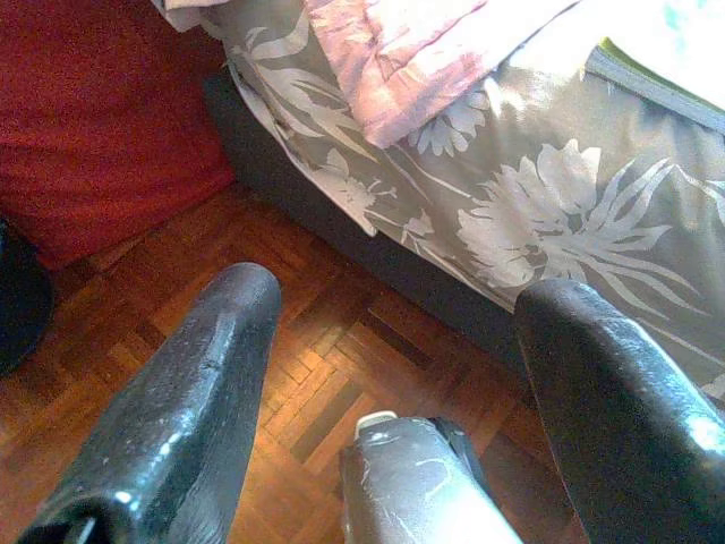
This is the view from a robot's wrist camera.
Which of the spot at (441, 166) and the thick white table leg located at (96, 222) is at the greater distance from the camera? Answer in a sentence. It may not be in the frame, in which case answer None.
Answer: None
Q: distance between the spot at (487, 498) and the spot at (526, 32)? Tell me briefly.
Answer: Around 314 mm, point to point.
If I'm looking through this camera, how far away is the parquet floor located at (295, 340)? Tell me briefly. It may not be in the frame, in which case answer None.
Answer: 682 mm or so.
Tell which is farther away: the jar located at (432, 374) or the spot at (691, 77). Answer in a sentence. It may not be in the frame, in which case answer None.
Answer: None
